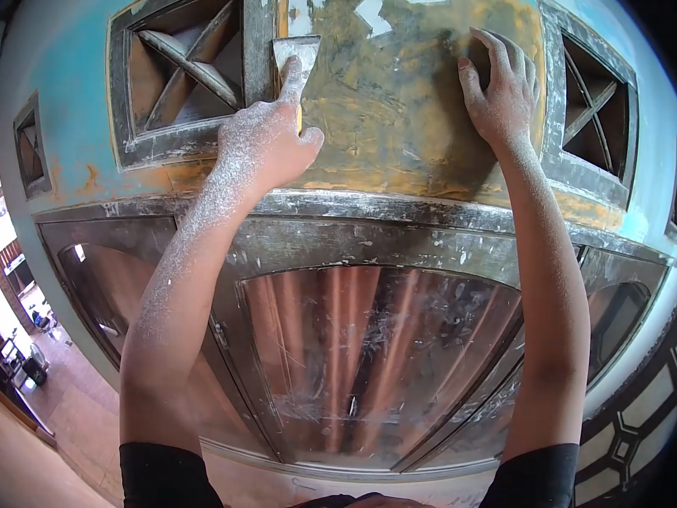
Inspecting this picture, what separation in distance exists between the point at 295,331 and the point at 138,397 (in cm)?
68.7

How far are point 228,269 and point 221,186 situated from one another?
25.4 cm

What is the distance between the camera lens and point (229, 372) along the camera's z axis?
0.612m

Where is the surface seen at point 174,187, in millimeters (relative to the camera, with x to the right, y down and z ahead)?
(-251, -105, 335)

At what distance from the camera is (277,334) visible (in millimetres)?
789

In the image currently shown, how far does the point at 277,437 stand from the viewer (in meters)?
0.883

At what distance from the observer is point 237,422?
151.8 centimetres

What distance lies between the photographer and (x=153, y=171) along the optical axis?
32.1 centimetres

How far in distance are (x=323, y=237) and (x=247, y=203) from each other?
6.77 inches

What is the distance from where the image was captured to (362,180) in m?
0.318

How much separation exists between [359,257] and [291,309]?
0.466m

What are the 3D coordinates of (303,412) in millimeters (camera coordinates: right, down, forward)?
(-99, 509, 721)

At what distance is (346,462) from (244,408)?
4.272 feet

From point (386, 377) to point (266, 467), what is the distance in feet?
4.327

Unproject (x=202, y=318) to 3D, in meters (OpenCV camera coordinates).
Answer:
(-0.135, 0.065, 0.229)

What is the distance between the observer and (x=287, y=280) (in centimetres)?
72.6

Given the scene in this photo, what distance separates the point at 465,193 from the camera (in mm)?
312

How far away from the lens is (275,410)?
0.723 meters
